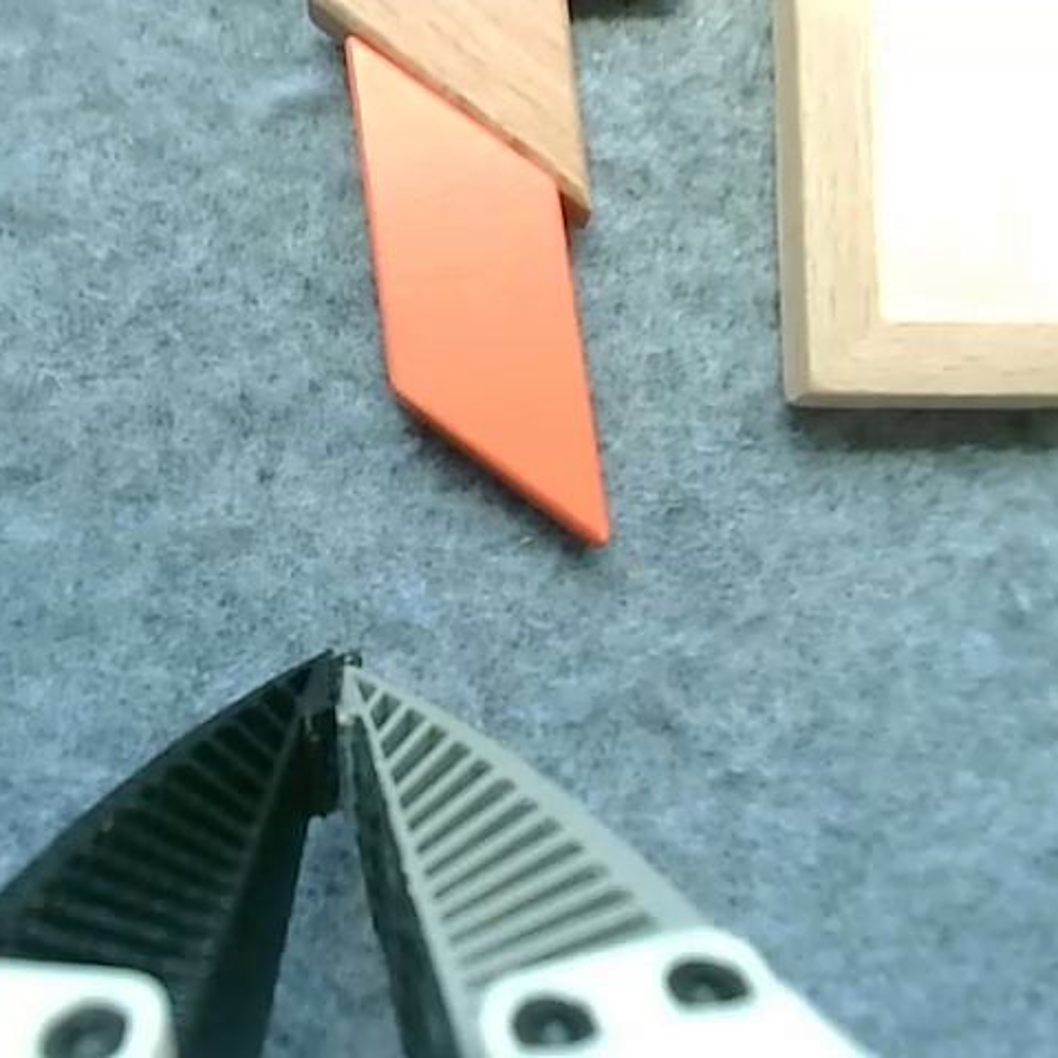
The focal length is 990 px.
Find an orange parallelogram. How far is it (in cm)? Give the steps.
Pixel: (477, 298)
Edge pixels: (381, 305), (573, 276)
Apparent size = sqrt((573 - 381)^2 + (305 - 276)^2) = 194 px
True size: about 2.5 cm
Depth = focal length * true size / apparent size = 990 * 2.5 / 194 = 12.8 cm
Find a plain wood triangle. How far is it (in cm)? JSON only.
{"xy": [497, 56], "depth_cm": 13.1}
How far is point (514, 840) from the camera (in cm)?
9.3
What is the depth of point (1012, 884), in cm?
13.1
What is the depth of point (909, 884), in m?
0.131
